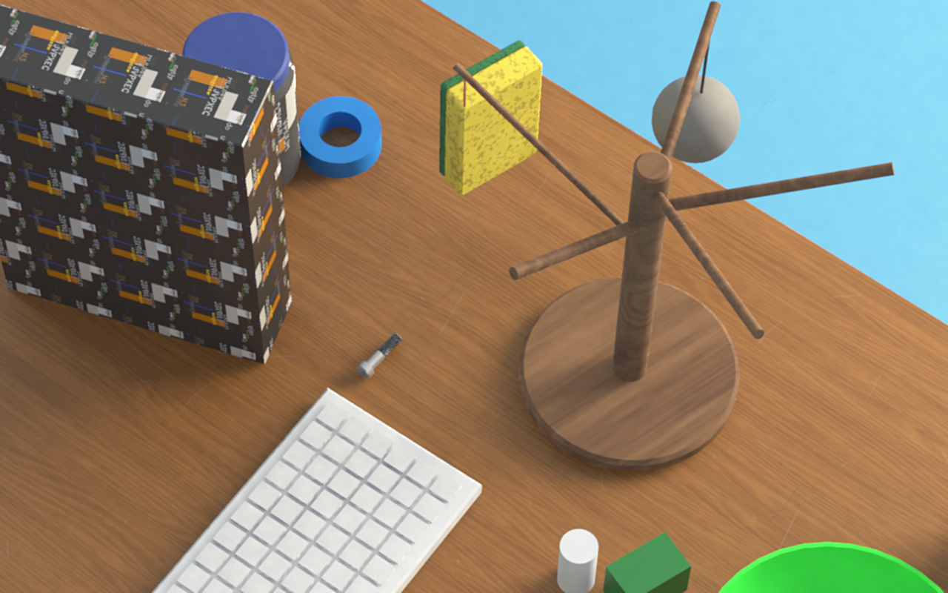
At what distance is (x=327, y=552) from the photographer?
183.3 cm

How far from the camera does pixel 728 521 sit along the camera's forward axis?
1.865 meters

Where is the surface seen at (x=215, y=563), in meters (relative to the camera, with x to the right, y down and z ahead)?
(-0.171, 0.176, 1.824)

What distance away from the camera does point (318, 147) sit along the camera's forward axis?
200.2 cm

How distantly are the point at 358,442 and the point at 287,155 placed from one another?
230mm

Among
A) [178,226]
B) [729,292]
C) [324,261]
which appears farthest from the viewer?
[324,261]

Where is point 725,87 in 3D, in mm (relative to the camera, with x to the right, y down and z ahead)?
(172, -143, 1894)

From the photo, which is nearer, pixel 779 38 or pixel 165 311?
pixel 165 311

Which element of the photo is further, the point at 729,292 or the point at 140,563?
the point at 140,563

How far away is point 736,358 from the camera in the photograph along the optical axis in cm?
191.9

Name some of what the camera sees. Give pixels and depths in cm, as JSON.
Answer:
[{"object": "bolt", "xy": [378, 356], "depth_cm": 191.9}, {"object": "cylinder", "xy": [577, 561], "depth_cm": 179.4}]

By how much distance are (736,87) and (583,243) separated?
1164 mm

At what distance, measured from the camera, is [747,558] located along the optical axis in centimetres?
185.0

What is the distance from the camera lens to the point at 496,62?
1.816m

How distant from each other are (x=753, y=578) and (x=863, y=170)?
0.284 meters

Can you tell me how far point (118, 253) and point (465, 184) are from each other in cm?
23.9

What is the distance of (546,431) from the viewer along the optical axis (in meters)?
1.889

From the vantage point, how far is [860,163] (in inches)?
110.44
